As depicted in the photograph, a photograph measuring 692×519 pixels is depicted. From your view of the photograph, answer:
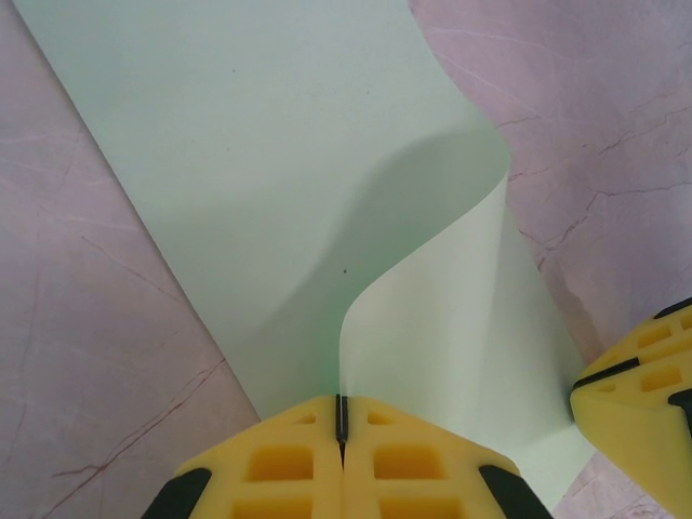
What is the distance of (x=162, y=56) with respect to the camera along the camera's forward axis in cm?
9.3

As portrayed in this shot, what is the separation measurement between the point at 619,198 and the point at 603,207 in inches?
0.42

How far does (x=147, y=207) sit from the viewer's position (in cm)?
8.8

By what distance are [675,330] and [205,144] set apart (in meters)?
0.14

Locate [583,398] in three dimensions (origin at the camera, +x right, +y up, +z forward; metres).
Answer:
(0.072, -0.041, 0.124)

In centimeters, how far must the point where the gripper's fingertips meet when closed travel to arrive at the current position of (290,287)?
3.2

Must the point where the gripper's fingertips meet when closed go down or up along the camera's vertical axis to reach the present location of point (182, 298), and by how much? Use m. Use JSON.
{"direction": "up", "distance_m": 0.027}

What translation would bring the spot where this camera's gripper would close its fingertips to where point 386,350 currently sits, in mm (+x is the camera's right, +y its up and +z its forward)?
(11, 12, 15)

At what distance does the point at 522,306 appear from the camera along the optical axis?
0.13m

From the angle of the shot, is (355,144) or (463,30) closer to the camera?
(355,144)

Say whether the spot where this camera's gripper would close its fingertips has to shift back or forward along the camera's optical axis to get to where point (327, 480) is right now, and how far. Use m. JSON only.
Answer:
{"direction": "back", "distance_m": 0.034}

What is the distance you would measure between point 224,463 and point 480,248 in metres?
0.09

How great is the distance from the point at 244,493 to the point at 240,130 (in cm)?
7.5

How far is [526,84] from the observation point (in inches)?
5.59

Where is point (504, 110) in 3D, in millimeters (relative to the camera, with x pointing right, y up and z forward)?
(53, 49, 136)

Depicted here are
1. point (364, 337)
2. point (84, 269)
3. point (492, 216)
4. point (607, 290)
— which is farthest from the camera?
point (607, 290)

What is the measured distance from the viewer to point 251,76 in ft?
0.33

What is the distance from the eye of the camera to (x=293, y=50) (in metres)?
0.11

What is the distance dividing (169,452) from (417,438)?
5.1 centimetres

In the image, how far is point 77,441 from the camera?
0.260 feet

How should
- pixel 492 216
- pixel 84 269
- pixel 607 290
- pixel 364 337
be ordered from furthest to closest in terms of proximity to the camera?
pixel 607 290 → pixel 492 216 → pixel 364 337 → pixel 84 269

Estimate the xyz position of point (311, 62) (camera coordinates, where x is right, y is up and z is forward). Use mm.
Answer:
(-7, 51, 108)

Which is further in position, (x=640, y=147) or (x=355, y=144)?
(x=640, y=147)

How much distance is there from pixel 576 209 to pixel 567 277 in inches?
0.98

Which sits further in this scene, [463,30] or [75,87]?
[463,30]

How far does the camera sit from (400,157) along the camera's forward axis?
0.12m

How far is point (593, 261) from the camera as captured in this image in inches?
5.79
